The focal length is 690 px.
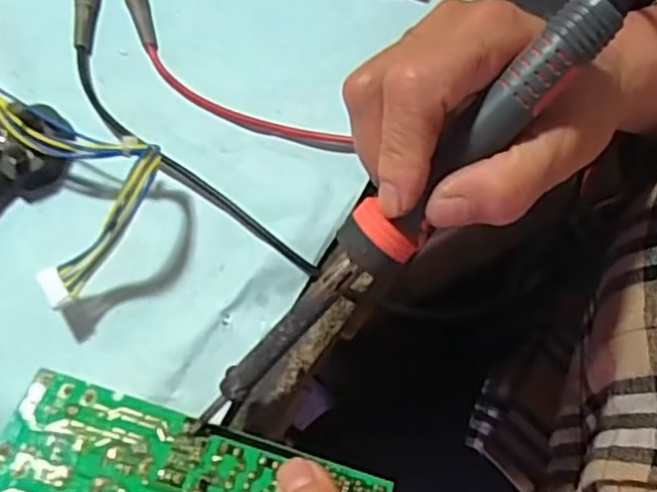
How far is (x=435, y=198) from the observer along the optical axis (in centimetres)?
22.5

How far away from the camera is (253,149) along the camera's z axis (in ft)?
1.022

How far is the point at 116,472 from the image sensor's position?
0.871ft

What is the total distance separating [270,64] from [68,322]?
143mm

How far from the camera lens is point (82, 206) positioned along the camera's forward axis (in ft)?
1.045

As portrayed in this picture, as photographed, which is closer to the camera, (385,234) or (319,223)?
(385,234)

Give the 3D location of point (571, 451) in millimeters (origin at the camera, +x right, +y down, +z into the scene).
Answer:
(137, 115, 380)

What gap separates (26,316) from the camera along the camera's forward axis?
12.06 inches

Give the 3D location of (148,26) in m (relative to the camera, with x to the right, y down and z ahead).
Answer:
(-0.083, -0.105, 0.332)

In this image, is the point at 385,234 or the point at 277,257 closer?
the point at 385,234

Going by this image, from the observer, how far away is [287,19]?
330 millimetres

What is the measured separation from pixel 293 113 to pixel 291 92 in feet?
0.038

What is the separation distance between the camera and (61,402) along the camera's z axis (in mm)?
273

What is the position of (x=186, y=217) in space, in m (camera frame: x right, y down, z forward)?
(-0.060, -0.013, 0.309)

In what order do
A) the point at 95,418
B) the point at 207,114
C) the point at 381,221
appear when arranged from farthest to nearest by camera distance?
the point at 207,114 → the point at 95,418 → the point at 381,221

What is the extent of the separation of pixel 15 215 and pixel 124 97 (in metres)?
0.070

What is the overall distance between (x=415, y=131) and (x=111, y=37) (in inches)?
7.40

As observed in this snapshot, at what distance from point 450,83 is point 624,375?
16.9 centimetres

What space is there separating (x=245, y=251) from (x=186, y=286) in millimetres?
28

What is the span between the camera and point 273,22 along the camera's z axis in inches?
13.02

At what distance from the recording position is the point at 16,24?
1.143 feet

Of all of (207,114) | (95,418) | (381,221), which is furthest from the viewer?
(207,114)
